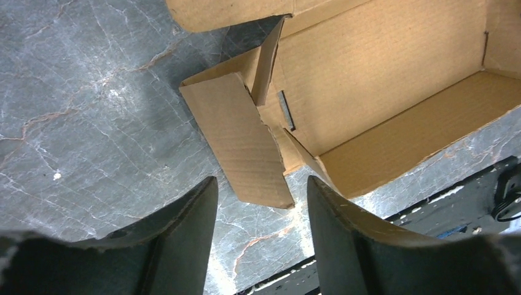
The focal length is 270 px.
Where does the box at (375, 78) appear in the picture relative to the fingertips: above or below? Above.
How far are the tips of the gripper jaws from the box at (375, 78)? 11.3 cm.
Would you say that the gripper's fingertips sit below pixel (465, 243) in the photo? No.
